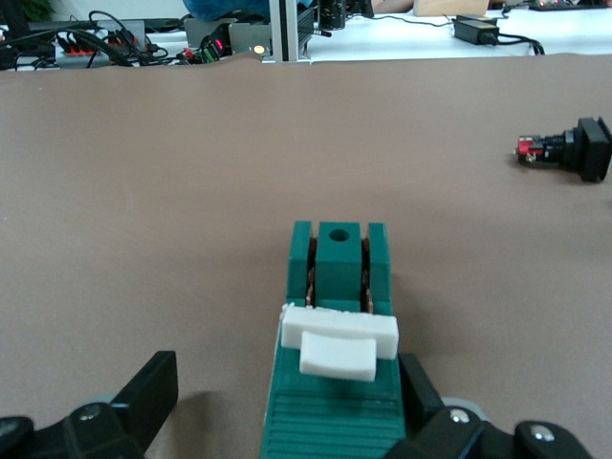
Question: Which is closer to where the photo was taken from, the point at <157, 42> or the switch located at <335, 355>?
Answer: switch located at <335, 355>

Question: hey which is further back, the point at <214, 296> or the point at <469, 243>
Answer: point at <469, 243>

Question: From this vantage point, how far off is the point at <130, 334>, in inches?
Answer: 7.0

